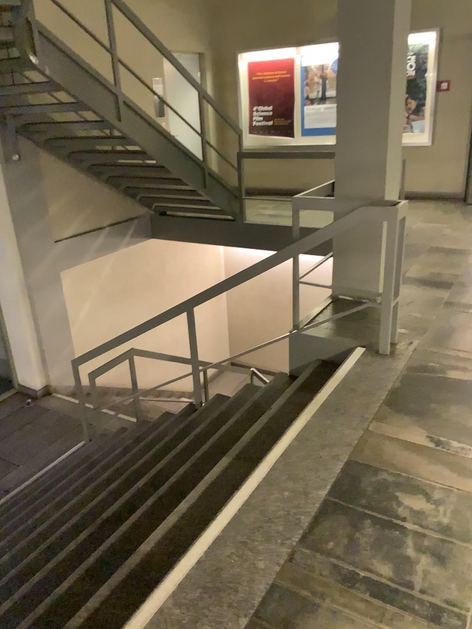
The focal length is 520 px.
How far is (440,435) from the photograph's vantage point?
2.39 meters

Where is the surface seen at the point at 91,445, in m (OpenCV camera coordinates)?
(-1.35, 1.29, 4.89)

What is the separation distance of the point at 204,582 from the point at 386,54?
10.7 feet

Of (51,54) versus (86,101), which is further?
(86,101)

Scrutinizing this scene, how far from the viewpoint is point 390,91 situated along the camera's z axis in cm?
353

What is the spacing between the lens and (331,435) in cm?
246

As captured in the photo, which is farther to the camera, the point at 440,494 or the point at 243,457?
the point at 243,457

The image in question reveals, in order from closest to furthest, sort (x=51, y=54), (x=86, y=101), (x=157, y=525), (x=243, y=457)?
1. (x=157, y=525)
2. (x=243, y=457)
3. (x=51, y=54)
4. (x=86, y=101)

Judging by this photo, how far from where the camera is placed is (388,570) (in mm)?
1735

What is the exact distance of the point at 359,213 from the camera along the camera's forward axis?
3.08 metres

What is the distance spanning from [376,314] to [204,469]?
1447 millimetres

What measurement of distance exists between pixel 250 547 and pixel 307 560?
203 millimetres

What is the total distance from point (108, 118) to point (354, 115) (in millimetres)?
2373

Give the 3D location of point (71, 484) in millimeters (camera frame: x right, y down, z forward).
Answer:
(-1186, 1279, 3783)

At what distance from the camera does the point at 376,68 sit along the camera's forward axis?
135 inches

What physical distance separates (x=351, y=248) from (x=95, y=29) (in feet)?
9.37

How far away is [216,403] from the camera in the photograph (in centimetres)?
380

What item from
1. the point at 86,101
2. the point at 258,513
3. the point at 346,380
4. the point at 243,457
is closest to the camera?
the point at 258,513

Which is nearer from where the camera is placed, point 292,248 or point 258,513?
point 258,513

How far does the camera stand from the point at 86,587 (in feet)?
6.86

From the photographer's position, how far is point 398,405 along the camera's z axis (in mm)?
2660

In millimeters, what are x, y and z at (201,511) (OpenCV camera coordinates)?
(-142, 867, 2223)

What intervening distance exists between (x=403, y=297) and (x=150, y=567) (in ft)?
9.81
